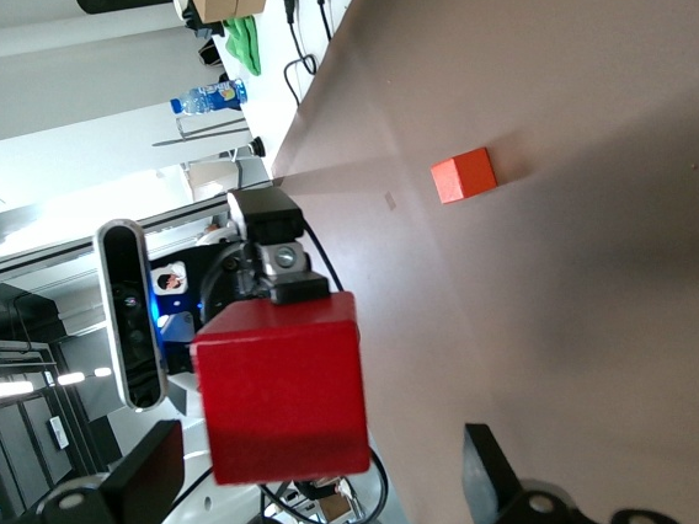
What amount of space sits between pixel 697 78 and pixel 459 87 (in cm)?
25.5

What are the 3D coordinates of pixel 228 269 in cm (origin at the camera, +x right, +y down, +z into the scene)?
(-7.2, 0.5, 28.5)

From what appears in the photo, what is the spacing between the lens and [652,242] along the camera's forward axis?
0.39 m

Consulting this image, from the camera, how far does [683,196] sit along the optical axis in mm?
352

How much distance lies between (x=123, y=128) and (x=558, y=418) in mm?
2612

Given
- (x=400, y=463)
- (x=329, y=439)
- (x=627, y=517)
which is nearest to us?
(x=627, y=517)

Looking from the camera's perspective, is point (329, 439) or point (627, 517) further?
point (329, 439)

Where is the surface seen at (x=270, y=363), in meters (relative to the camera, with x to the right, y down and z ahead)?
(-0.023, 0.030, 0.141)

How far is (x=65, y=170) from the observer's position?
2.71 meters

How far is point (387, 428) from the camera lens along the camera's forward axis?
1221 millimetres

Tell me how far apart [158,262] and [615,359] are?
43.0 cm

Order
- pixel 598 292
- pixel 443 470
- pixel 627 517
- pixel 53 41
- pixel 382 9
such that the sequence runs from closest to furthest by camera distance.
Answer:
pixel 627 517
pixel 598 292
pixel 382 9
pixel 443 470
pixel 53 41

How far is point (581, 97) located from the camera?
401 mm

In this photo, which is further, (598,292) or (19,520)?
(598,292)

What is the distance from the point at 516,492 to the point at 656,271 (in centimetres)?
35.9

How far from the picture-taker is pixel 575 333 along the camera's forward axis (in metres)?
0.50

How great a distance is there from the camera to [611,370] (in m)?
0.48

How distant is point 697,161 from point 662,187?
0.03m

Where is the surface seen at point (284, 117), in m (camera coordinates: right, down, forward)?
(-0.151, -0.339, 1.118)

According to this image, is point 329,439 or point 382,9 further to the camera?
point 382,9

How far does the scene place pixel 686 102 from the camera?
329 mm

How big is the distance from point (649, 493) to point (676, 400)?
0.14 m

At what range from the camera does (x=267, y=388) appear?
14.2cm
